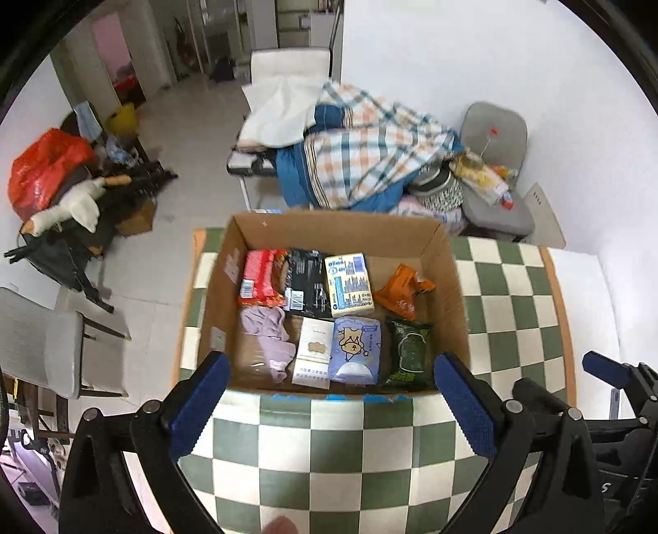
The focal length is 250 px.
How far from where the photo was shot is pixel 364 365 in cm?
32.9

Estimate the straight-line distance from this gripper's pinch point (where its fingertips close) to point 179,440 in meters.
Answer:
0.09

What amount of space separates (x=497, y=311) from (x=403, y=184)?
62.8 cm

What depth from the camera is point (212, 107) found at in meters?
2.03

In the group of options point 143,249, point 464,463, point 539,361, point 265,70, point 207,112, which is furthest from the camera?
point 207,112

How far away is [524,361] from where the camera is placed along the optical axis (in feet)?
1.19

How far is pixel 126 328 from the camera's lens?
1.05 metres

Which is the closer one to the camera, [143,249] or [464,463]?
[464,463]

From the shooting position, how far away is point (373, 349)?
1.106ft

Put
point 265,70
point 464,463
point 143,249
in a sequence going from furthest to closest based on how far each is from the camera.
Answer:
point 143,249 > point 265,70 > point 464,463

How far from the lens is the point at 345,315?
367mm

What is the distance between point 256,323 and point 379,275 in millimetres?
217

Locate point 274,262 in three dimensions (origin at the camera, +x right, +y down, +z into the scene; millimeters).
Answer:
(-92, -27, 398)

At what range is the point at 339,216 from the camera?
0.36 meters

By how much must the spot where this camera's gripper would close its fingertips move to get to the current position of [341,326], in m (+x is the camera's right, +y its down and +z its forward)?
(0.014, 0.032, 0.225)

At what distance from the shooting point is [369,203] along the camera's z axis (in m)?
0.93

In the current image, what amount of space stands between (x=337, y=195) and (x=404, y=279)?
25.78 inches

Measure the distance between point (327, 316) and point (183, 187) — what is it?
5.476ft

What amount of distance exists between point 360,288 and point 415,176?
68.9 cm

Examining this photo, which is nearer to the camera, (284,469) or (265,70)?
(284,469)

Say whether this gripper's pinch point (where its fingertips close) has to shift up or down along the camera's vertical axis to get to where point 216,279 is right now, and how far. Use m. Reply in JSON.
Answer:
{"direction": "up", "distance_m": 0.036}

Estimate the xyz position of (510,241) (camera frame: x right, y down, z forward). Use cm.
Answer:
(86.8, -18.7, 99.4)

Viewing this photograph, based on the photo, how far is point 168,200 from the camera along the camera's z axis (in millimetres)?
1431

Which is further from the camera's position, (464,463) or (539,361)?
(539,361)

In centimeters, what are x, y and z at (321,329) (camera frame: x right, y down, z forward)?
(-1.5, 7.4, 37.0)

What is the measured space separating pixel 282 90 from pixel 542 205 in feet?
4.24

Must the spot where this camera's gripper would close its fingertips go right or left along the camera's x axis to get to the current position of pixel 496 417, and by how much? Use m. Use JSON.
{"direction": "right", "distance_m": 0.054}
